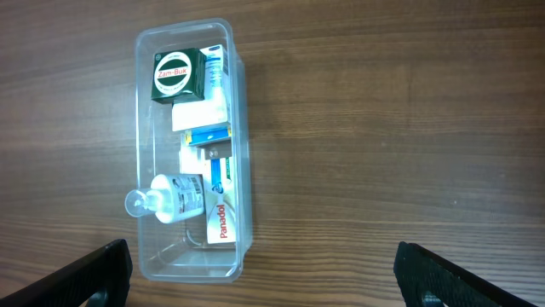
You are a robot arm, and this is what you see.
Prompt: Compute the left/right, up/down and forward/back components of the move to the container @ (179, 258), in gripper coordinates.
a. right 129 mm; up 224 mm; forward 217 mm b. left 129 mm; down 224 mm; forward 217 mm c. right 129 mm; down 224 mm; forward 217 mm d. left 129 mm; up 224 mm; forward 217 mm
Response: b

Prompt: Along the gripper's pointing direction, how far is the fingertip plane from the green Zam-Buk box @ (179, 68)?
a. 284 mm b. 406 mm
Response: a

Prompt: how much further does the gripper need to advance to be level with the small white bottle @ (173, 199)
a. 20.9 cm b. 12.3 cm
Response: a

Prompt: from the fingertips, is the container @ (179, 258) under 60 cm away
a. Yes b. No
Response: a

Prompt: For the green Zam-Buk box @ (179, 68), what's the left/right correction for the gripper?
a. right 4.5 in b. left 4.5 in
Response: b

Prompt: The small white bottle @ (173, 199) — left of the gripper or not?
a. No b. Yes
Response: b

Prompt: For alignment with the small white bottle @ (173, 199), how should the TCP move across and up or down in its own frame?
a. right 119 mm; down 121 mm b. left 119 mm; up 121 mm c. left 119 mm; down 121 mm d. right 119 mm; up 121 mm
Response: c

